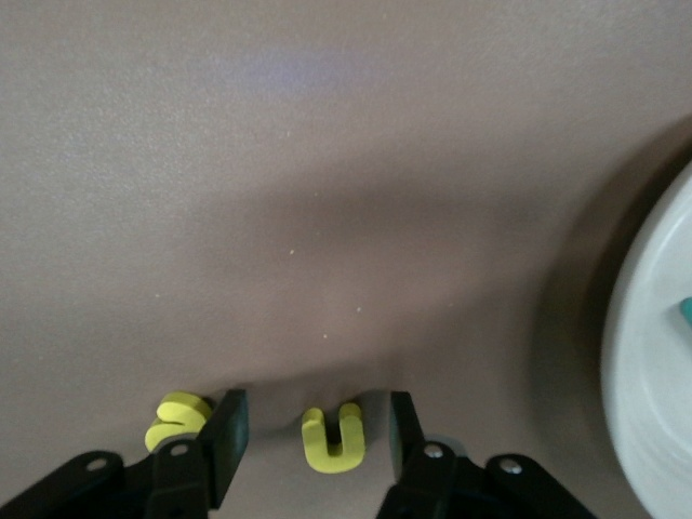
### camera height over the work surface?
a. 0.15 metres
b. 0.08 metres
a

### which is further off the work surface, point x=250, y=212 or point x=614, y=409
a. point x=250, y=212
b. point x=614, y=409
b

